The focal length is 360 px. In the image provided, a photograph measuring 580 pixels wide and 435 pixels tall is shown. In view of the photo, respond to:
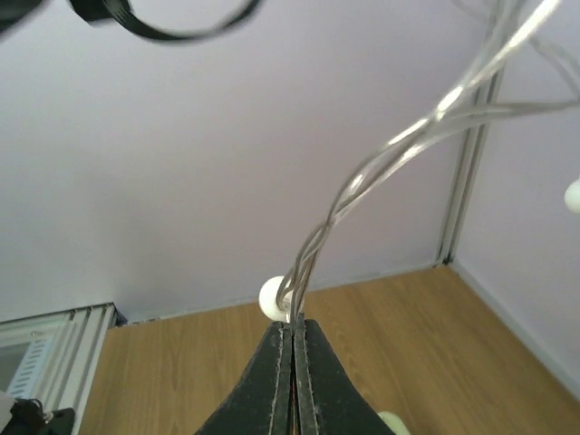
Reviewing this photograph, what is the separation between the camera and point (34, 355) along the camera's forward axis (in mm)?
605

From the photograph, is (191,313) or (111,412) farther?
(191,313)

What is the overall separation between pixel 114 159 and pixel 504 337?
0.709m

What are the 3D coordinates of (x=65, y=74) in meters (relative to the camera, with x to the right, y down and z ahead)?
(-0.304, -0.194, 0.472)

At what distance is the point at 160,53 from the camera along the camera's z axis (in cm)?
48.5

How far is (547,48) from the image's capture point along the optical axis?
19.79 inches

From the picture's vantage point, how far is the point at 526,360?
0.564m

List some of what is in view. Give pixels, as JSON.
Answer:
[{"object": "light string", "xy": [319, 234]}]

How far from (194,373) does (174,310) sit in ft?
0.670

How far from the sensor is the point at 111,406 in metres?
0.525

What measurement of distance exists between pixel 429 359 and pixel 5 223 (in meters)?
0.722

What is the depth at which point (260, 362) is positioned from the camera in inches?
2.71

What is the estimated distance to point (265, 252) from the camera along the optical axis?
712 mm

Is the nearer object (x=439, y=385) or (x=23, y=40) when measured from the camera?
(x=23, y=40)

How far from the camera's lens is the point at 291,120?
0.580 m

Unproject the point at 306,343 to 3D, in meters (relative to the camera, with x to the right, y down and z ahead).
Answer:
(0.003, 0.027, 0.076)

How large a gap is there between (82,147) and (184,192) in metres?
0.164

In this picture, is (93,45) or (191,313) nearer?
(93,45)
